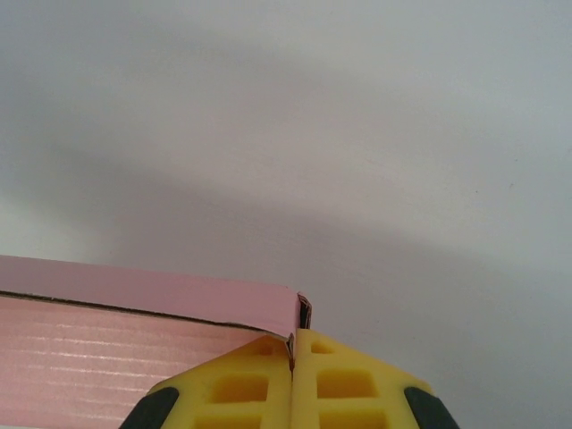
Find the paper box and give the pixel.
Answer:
[135, 332]

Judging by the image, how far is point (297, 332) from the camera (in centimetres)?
8.8

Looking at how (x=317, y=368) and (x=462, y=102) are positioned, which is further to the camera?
(x=462, y=102)

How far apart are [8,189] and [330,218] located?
22.4 centimetres

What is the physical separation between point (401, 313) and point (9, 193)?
272 mm

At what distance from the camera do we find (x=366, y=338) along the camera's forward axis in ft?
0.645

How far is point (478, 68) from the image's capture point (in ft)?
0.885

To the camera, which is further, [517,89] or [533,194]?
[517,89]

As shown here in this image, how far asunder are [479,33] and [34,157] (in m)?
0.359

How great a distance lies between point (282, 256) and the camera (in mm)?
217

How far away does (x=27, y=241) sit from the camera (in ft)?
0.740

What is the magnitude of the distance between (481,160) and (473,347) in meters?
0.124

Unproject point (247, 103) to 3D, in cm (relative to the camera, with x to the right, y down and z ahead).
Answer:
(-3.1, -8.4, 26.4)

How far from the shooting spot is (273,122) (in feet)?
0.840

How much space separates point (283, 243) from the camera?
0.722 ft

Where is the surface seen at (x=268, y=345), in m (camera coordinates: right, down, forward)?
(-0.004, 0.031, 0.081)

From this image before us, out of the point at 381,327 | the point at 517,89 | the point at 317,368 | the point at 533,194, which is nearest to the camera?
the point at 317,368

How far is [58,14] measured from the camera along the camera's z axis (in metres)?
0.307
